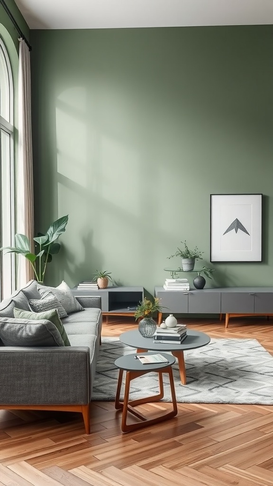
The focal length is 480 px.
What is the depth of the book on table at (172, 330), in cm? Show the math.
Edge pixels: (156, 329), (186, 329)
True size ~ 25.3 cm
Size in pixels = 186 - 156 = 30 px
Distance from the camera = focal length * true size / size in pixels = 480 * 25.3 / 30 = 404.8 cm
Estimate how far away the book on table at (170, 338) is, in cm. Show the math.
Edge pixels: (153, 339), (187, 336)
True size ~ 27.3 cm
Size in pixels = sqrt((187 - 153)**2 + (339 - 336)**2) = 34 px
Distance from the camera = focal length * true size / size in pixels = 480 * 27.3 / 34 = 385.4 cm
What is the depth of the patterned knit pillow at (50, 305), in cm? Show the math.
Edge pixels: (29, 300), (67, 316)
True size ~ 38.0 cm
Size in pixels = sqrt((67 - 29)**2 + (316 - 300)**2) = 41 px
Distance from the camera = focal length * true size / size in pixels = 480 * 38.0 / 41 = 444.9 cm
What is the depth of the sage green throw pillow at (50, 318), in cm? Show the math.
Edge pixels: (13, 311), (69, 343)
True size ~ 43.8 cm
Size in pixels = sqrt((69 - 13)**2 + (343 - 311)**2) = 64 px
Distance from the camera = focal length * true size / size in pixels = 480 * 43.8 / 64 = 328.5 cm
